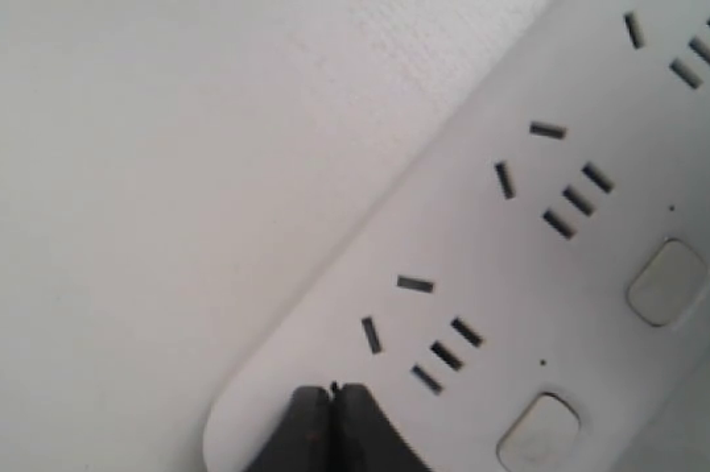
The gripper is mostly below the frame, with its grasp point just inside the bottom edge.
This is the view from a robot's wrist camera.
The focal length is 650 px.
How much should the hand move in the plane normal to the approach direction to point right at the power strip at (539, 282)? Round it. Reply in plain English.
Move 4 centimetres right and 3 centimetres up.

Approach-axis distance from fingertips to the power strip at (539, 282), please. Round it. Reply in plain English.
2 centimetres more.

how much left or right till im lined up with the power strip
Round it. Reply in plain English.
Close to 4 centimetres right.

